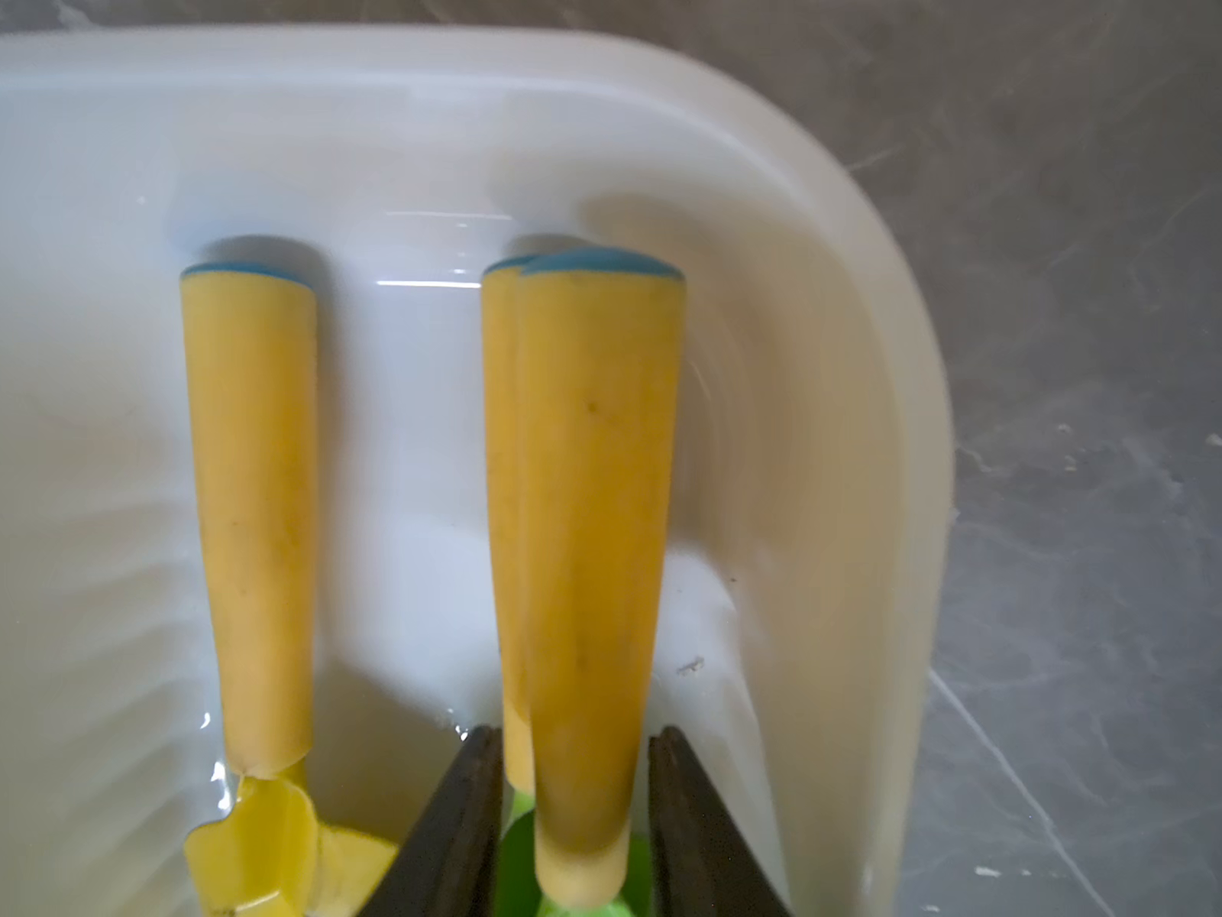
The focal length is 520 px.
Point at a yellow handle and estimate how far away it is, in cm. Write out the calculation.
Position in the image: (248, 310)
Edge pixels: (246, 266), (280, 772)
Apparent size = √((280 − 246)² + (772 − 266)²) = 507 px
Physical size ≈ 10.2 cm
Depth = focal length × physical size / apparent size = 520 × 10.2 / 507 = 10.5 cm
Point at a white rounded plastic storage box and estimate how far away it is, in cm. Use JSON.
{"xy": [34, 173], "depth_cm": 7.5}
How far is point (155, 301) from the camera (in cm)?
11.2
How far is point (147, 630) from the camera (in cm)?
12.9
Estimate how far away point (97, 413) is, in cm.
11.2
